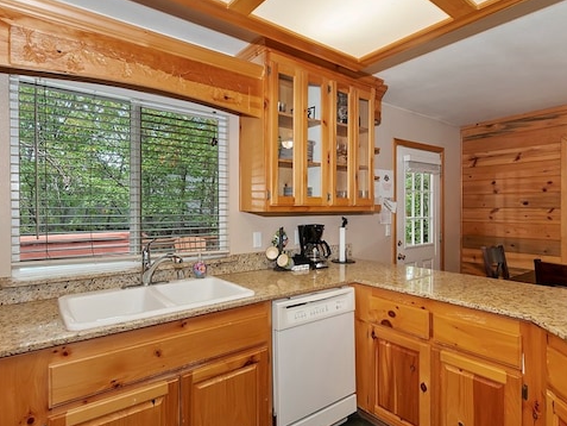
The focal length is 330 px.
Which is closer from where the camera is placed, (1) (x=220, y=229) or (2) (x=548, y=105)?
(1) (x=220, y=229)

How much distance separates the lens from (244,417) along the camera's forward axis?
162 cm

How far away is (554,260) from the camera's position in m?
3.32

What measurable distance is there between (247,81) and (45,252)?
4.83ft

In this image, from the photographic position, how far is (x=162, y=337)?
1.38m

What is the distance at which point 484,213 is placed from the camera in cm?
388

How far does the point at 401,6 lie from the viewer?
1638 mm

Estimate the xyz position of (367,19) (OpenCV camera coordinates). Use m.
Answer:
(0.45, -1.03, 1.76)

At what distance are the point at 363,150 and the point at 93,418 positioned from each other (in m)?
2.32

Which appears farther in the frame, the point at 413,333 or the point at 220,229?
the point at 220,229

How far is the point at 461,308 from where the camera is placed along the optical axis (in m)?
1.61

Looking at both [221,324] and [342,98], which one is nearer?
[221,324]

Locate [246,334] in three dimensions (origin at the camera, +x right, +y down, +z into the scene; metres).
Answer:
(-0.18, 0.60, 1.63)

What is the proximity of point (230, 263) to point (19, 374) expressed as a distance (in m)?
1.25

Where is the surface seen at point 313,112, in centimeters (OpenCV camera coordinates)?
(21, -72, 236)

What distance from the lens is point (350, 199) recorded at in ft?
8.22

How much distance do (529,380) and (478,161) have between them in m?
3.09

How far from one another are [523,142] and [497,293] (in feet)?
8.56

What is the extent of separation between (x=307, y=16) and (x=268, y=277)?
152 centimetres

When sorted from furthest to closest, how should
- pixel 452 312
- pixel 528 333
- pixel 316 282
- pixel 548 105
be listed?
pixel 548 105, pixel 316 282, pixel 452 312, pixel 528 333

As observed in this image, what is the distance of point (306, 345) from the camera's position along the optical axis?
1.82 meters

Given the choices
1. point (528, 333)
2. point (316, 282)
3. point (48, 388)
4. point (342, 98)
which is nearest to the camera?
point (48, 388)

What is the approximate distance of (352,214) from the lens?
2951 mm
